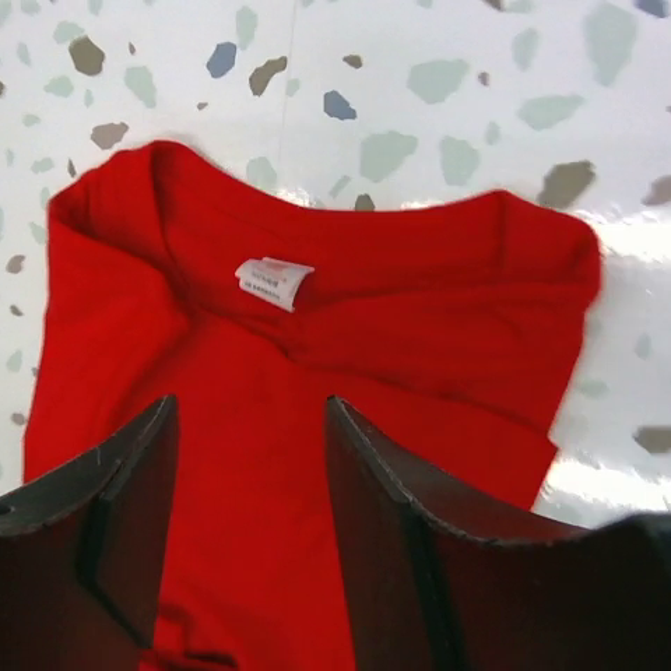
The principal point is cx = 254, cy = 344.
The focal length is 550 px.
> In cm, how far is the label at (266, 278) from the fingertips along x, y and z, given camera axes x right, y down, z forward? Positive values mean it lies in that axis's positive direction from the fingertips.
(0.6, -4.6, 8.7)
